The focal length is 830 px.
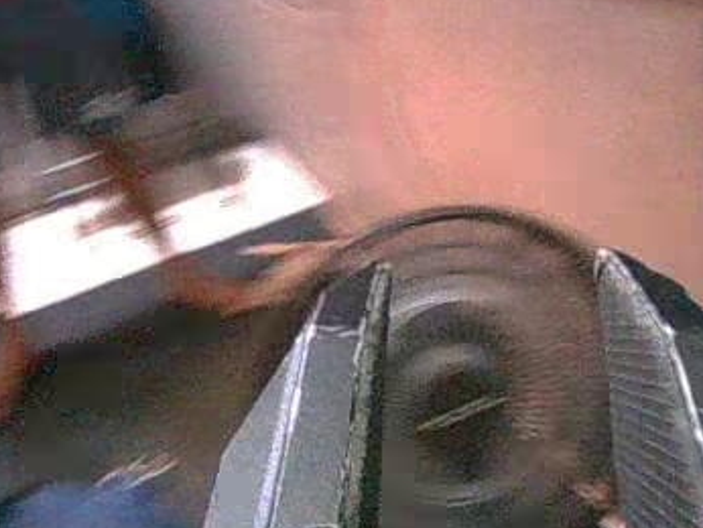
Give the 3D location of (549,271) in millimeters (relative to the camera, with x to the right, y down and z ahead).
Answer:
(168, 5, 703)

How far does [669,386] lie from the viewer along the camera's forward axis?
8.1cm

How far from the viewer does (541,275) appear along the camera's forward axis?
27.76 inches

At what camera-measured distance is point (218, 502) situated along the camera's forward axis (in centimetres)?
7.4

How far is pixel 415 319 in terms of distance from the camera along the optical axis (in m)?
0.698

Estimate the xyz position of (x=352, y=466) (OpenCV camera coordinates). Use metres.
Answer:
(0.000, 0.018, 0.076)

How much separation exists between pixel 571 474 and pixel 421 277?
0.215 metres

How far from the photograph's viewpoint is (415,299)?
69.6 centimetres

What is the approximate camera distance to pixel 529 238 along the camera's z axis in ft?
2.288

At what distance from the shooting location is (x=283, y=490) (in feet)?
0.241

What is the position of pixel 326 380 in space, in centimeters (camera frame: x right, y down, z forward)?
(-0.2, 1.1, 8.3)

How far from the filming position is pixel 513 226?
2.283 ft

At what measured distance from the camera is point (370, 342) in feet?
0.294
